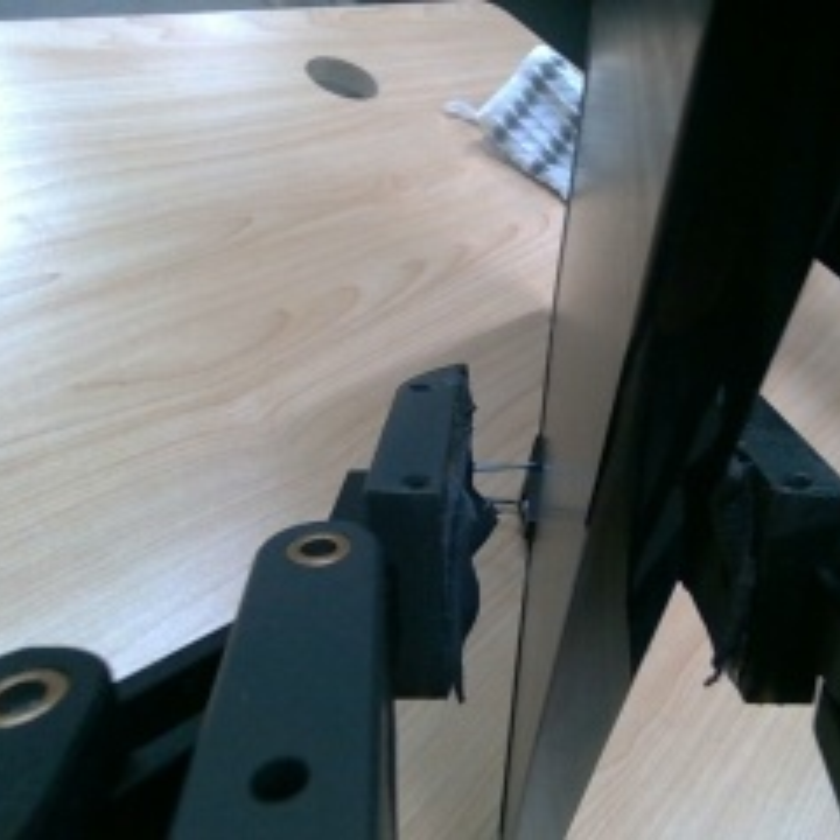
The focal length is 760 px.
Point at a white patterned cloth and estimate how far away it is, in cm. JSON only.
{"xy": [526, 120], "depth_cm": 50.1}
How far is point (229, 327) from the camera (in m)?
0.334
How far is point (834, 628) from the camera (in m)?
0.079
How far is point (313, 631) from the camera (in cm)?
6.3
